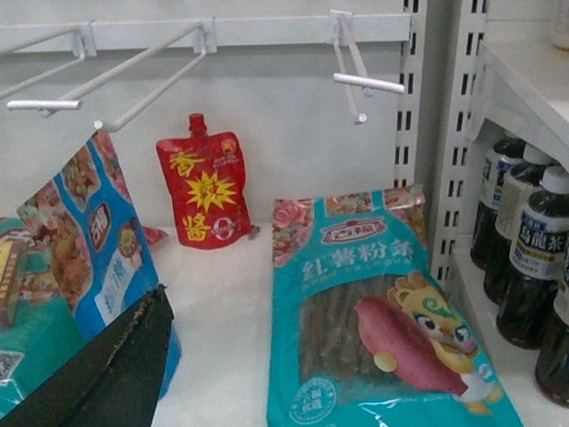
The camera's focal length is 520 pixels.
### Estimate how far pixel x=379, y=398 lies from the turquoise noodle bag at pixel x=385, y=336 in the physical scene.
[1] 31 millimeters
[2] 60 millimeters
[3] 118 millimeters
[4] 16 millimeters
2

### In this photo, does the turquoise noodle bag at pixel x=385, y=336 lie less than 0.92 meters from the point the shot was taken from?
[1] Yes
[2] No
1

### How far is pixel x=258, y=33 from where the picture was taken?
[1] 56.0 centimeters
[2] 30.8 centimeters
1

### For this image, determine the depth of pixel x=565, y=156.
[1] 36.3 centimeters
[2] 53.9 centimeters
1

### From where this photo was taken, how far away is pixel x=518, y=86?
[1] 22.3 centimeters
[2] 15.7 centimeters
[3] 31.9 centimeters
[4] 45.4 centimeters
4

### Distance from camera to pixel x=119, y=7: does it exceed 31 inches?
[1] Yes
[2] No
2

